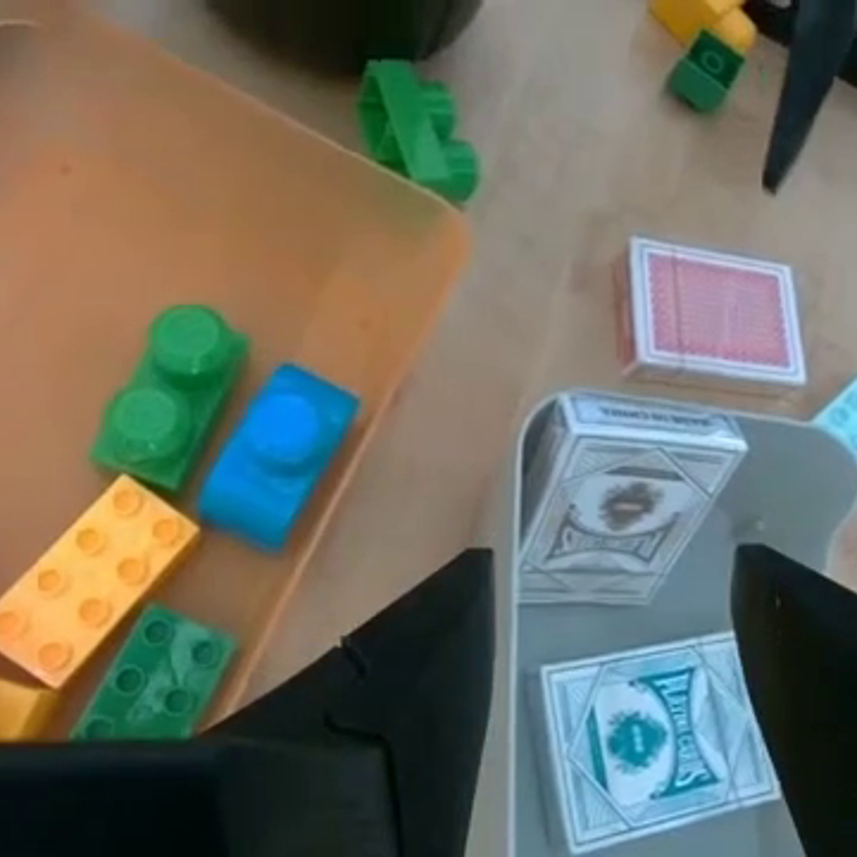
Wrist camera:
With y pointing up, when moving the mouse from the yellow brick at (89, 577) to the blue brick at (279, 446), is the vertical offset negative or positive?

Positive.

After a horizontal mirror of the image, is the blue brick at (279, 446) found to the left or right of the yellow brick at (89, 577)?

Left.

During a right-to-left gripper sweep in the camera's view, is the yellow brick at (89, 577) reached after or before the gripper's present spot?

After.

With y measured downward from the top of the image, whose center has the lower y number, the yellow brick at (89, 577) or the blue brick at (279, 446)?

The blue brick.

